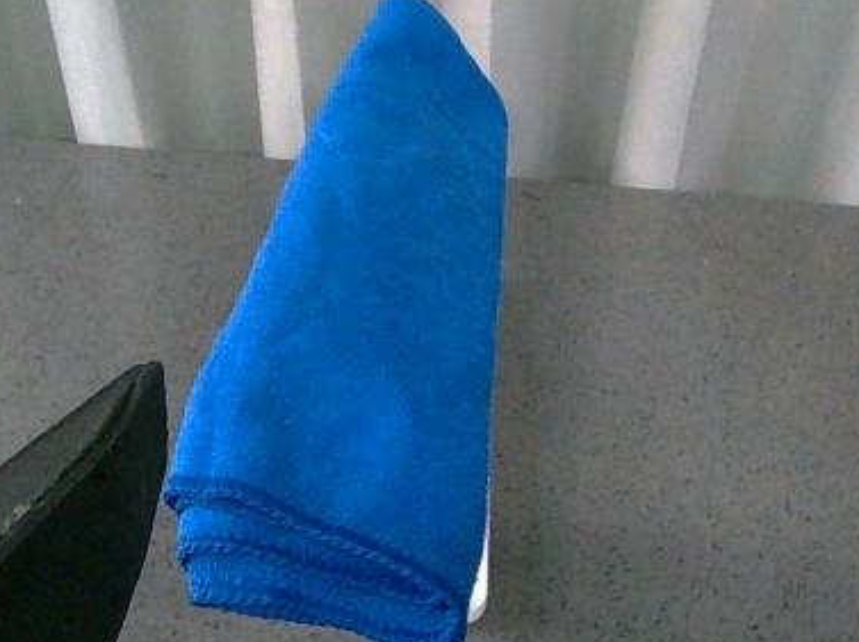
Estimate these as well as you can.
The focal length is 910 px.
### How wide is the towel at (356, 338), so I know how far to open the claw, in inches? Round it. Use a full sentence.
Width-wise, the towel at (356, 338) comes in at 4 in.

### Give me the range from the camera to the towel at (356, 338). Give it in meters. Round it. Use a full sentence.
The range from the camera to the towel at (356, 338) is 0.31 m.

